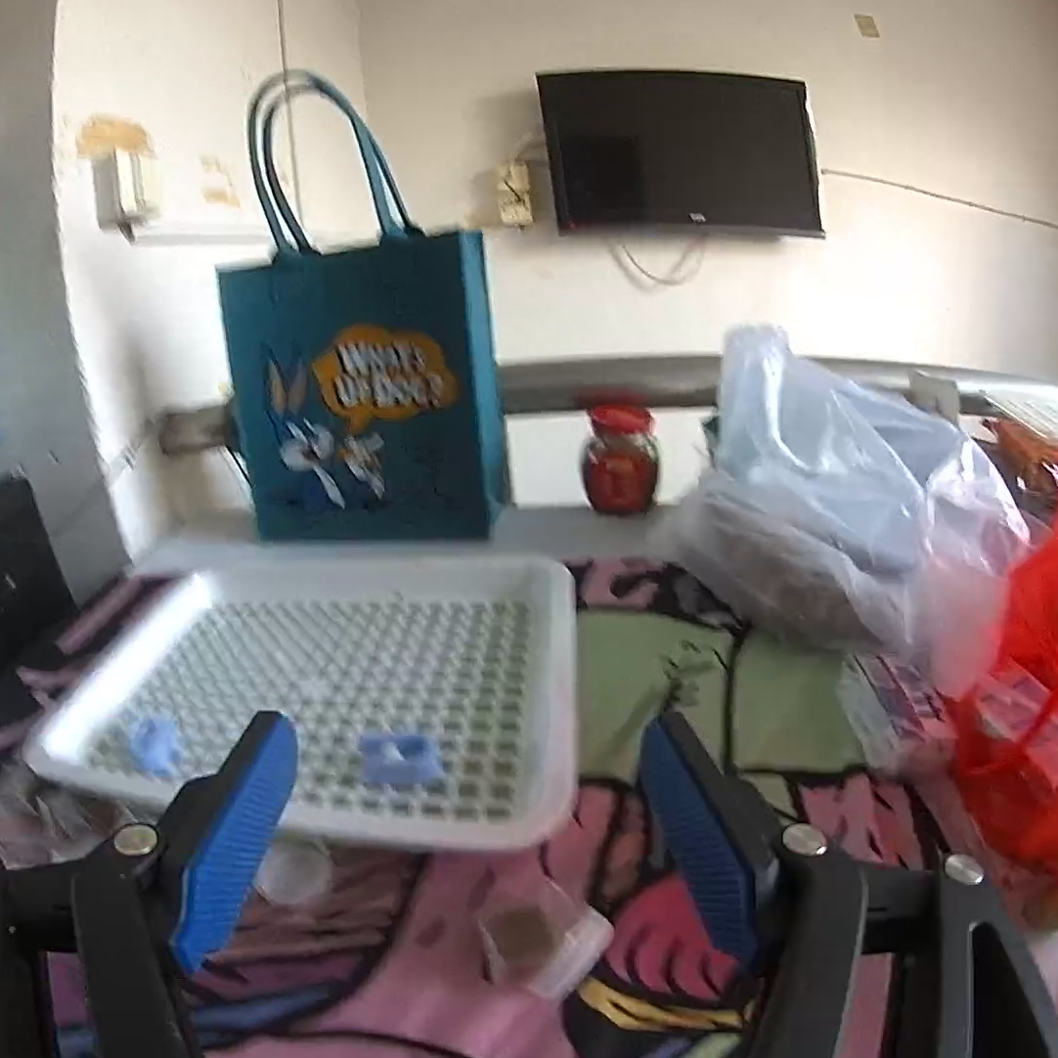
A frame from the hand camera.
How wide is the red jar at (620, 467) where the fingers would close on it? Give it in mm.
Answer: Best guess: 76 millimeters.
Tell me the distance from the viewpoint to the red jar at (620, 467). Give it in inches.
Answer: 22.3 inches or so.
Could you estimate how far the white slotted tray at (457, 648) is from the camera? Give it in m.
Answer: It's roughly 0.392 meters from the lens.
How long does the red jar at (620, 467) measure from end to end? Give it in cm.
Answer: around 10.9 centimeters
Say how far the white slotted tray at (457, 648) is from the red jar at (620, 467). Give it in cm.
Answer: They're about 27.7 centimeters apart.
